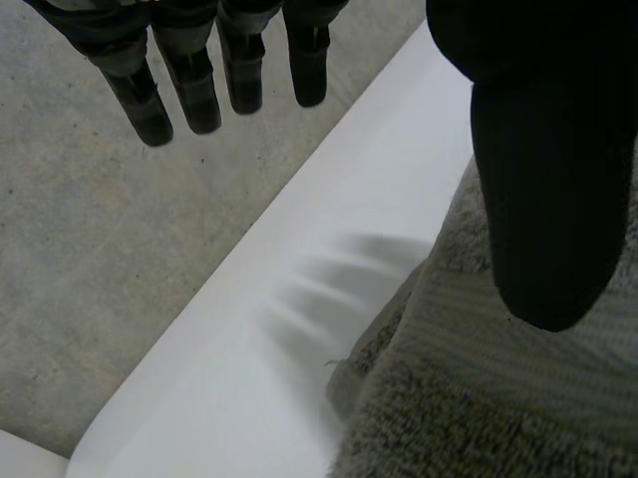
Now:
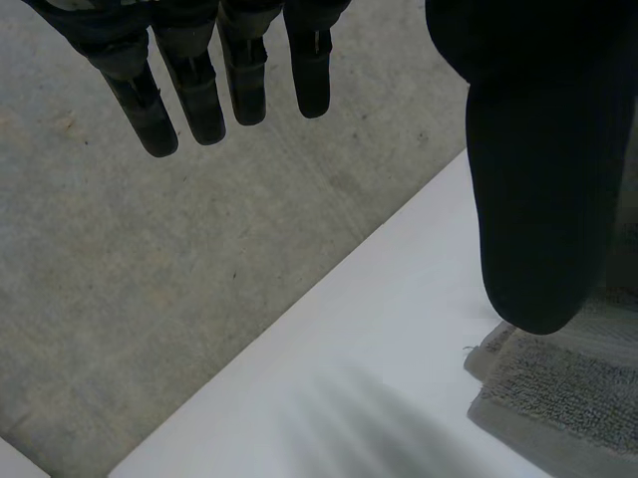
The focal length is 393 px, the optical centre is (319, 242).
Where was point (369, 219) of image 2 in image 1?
[355, 78]
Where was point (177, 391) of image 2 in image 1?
[159, 312]
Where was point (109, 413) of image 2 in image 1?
[76, 350]
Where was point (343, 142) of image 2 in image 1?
out of view
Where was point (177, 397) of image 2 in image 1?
[160, 319]
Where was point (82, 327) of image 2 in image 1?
[12, 245]
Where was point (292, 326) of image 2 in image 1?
[286, 206]
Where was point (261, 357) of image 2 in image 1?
[254, 246]
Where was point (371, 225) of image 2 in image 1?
[358, 85]
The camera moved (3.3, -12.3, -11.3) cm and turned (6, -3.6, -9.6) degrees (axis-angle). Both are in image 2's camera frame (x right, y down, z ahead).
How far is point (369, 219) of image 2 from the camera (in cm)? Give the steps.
Same point in image 1: (355, 78)
Lens distortion: small
Without the rotation = (355, 78) rotated by (-6, 3.6, 9.6) degrees = (401, 133)
Parallax in y = 133 - 219 = -86 px
Pixels from centre = 133 - 242 = -109 px
Depth = (focal length × move down - pixels from centre × move ahead) / parallax = (393 × (-12.3) - (-109) × (-11.3)) / (-86) = (-4833.9 - 1231.7) / (-86) = -6065.6 / (-86) = 70.5 cm
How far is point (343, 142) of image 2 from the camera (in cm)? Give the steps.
Same point in image 1: out of view, so can't triangulate
Depth ≈ 67.0 cm
